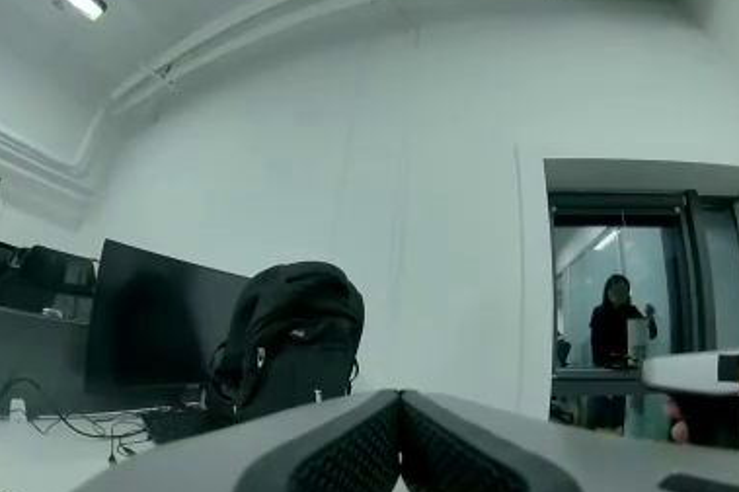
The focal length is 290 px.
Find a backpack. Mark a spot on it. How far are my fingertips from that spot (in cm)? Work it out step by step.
Where the fingertips would meet: at (408, 385), depth ≈ 11.0 cm
Backpack: at (297, 323), depth ≈ 59.9 cm
Forward = object depth − fingertip depth = 59.9 − 11.0 = 48.9 cm
Right of the fingertips ≈ -20.2 cm
Down from the fingertips ≈ 10.3 cm
Straight-line distance = √(forward² + right² + down²) = √(48.9² + (-20.2)² + 10.3²) = 53.9 cm
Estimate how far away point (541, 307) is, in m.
0.930
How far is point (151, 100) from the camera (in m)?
2.346
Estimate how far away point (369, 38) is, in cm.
160.6
